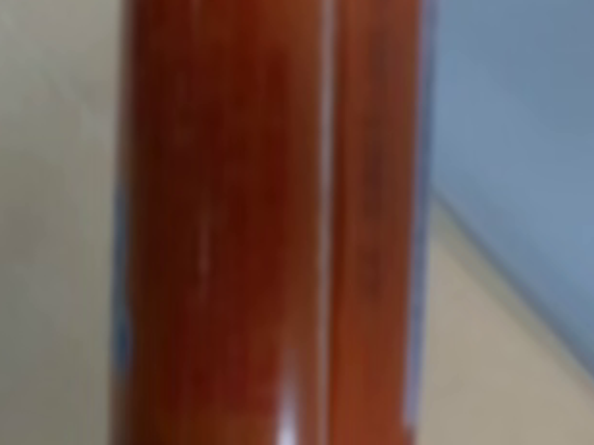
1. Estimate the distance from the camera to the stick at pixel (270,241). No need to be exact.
94 mm
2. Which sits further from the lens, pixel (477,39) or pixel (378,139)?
Pixel (477,39)
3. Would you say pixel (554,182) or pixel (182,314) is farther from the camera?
Pixel (554,182)
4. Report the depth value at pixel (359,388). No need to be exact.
96 mm
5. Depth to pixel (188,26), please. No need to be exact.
96 mm
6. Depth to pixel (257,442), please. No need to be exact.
93 mm
